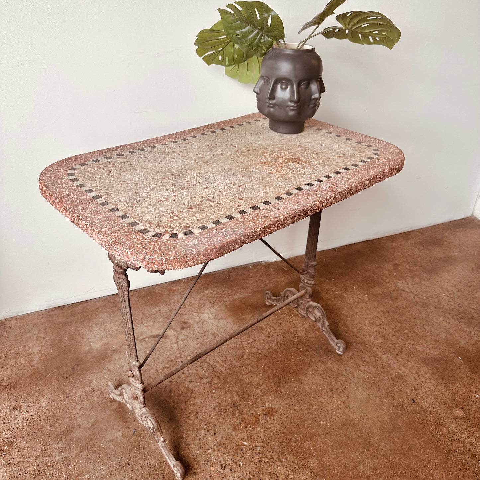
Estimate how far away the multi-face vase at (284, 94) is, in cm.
162.2
